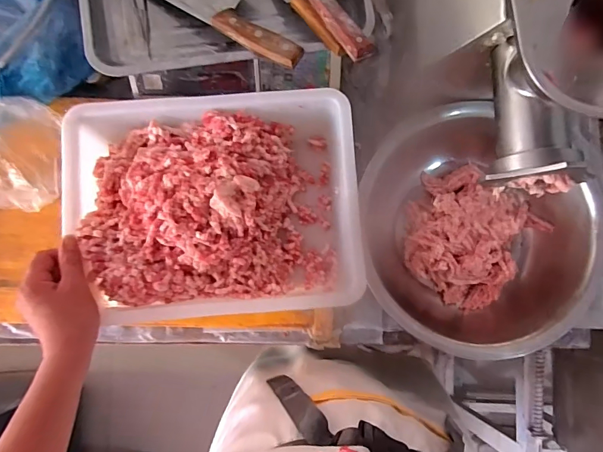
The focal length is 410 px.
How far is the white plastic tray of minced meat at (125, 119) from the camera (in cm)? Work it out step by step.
Endpoints: (60, 206), (360, 206)
Physical span ≈ 41.4 cm
Span in the image = 360 − 60 = 300 px
Distance = focal length × physical span / span in the image = 410 × 41.4 / 300 = 56.6 cm
